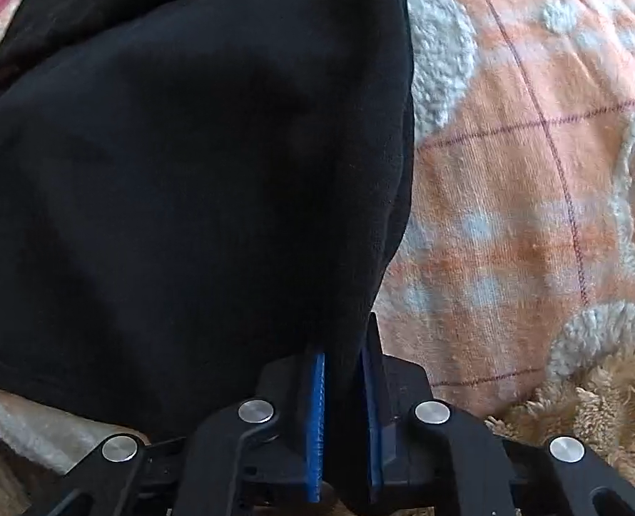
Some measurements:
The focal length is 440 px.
Q: How far off is point (572, 417) from whoever took this picture (cm)?
A: approximately 10.3 cm
Q: How far is point (610, 62) located from point (3, 420) (cm)?
A: approximately 33.5 cm
Q: Not the pixel distance, the real one: how far is point (572, 417) from point (57, 355) (cm)?
A: approximately 19.1 cm
Q: How far away does point (538, 46) sit from the point where this was shot (cm)?
A: approximately 12.5 cm
